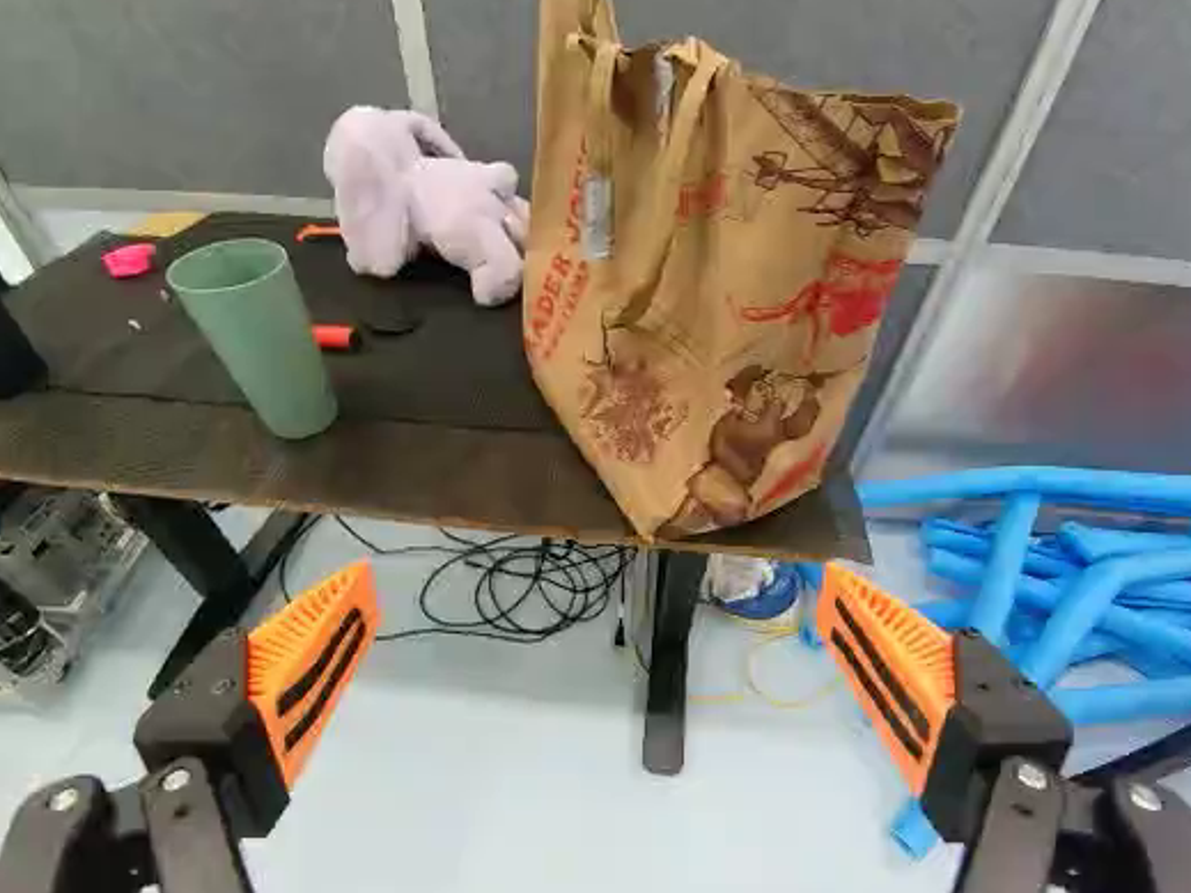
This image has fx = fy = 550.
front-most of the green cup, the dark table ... green cup
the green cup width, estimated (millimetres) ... 84
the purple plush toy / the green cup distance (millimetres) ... 324
